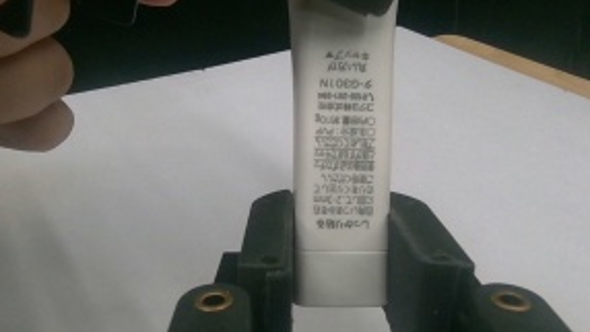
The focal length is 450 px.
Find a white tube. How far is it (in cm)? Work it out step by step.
Pixel: (341, 40)
Edges: (296, 146), (388, 146)
Apparent size = 388 − 296 = 92 px
Physical size ≈ 1.7 cm
Depth = focal length × physical size ÷ apparent size = 450 × 1.7 ÷ 92 = 8.3 cm
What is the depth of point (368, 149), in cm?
8.2
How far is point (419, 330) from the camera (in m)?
0.073
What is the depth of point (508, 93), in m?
0.373
